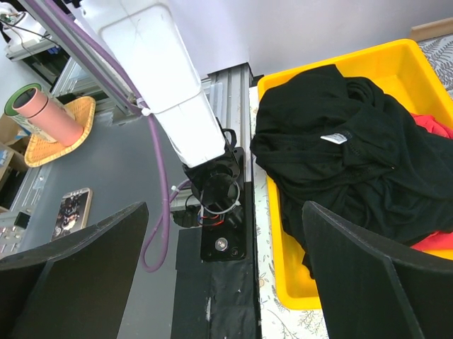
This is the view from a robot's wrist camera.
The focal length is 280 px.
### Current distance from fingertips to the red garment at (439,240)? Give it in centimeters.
I estimate 28.4 centimeters.

